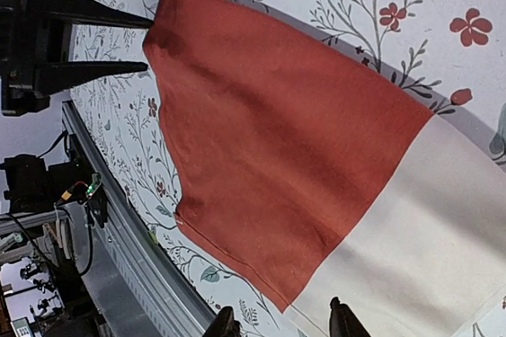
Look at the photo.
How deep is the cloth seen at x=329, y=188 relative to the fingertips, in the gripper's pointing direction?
Still 6.6 cm.
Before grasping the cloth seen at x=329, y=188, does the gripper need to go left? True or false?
False.
